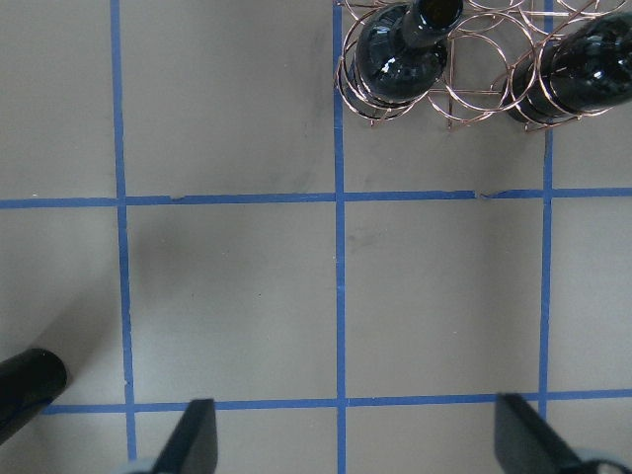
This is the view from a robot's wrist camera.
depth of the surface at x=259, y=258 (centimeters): 52
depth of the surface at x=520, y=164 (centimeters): 52
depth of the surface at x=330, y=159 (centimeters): 51
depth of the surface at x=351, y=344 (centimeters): 53
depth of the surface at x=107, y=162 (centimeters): 51
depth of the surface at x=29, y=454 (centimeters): 53
